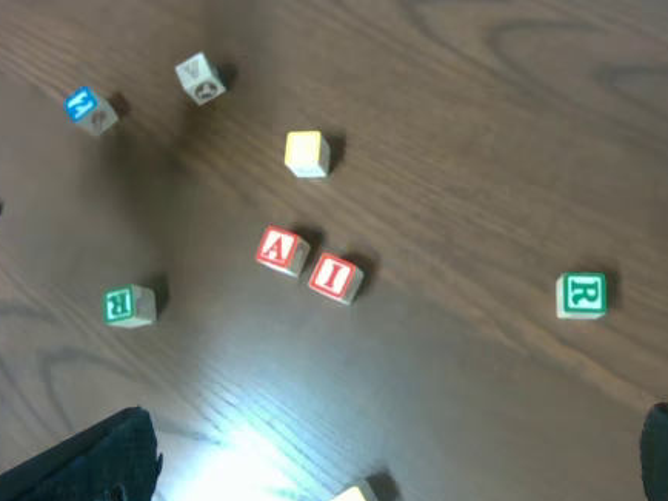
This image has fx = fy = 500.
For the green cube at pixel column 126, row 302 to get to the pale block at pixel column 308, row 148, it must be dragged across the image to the right.
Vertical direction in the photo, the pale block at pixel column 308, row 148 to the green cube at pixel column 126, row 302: down.
